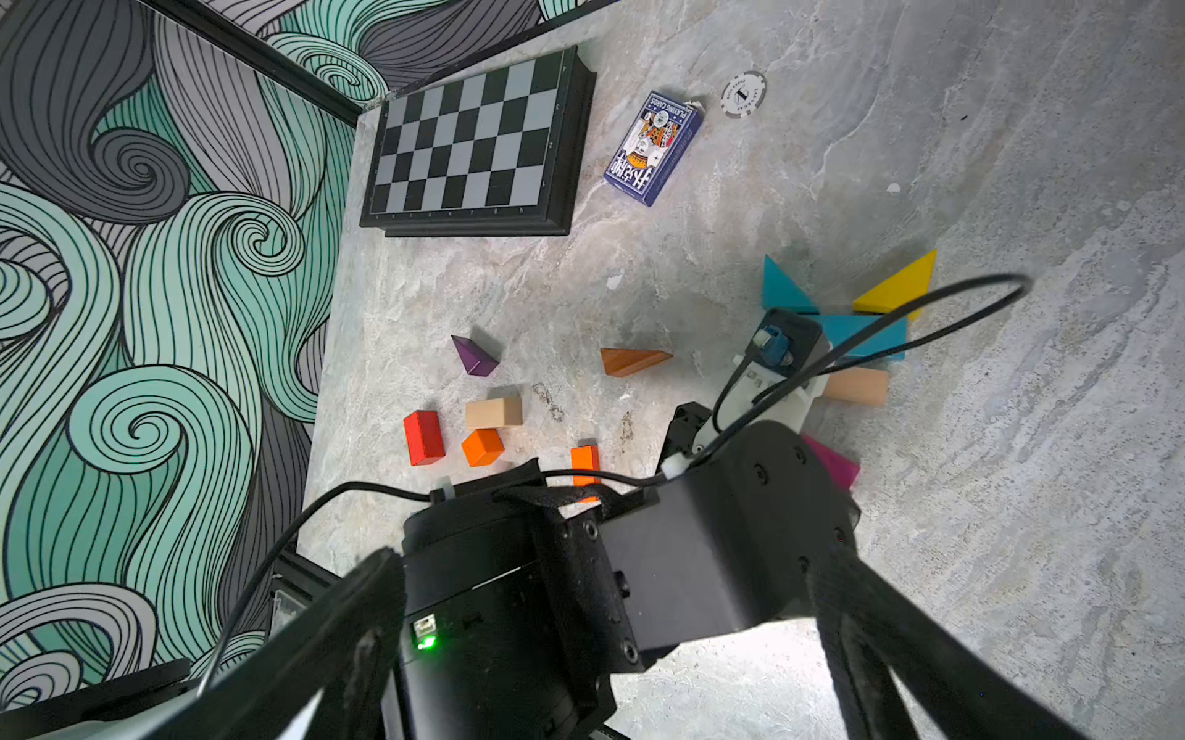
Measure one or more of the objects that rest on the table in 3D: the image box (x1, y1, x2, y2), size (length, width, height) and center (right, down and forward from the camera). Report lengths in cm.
- blue playing card box: [604, 92, 704, 206], [9.4, 6.1, 1.8], [6.0, -20.4, 41.2] cm
- wooden block: [466, 395, 523, 430], [5.5, 2.8, 2.6], [-10.6, 4.6, 46.6] cm
- purple pyramid block: [452, 335, 499, 377], [5.1, 2.6, 2.8], [-13.7, -1.7, 49.3] cm

